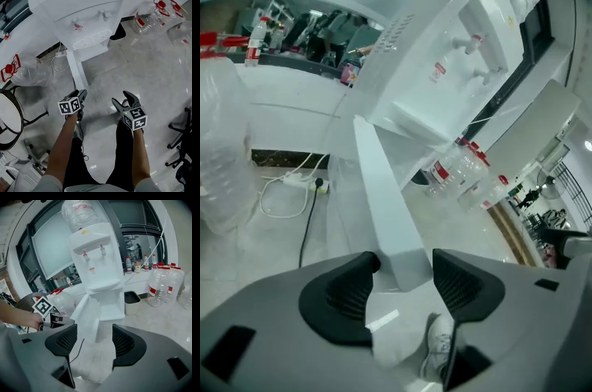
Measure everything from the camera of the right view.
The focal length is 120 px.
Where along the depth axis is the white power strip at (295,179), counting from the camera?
About 46.8 cm.

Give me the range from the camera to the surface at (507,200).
About 209.0 cm.

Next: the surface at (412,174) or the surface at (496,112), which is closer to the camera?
The surface at (412,174).

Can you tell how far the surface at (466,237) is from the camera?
About 89.1 cm.

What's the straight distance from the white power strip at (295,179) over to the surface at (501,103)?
About 198.2 cm.

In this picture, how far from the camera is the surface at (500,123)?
About 100.9 cm.

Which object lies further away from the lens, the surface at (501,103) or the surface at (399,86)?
The surface at (501,103).

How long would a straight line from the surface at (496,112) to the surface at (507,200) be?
About 194.1 cm.

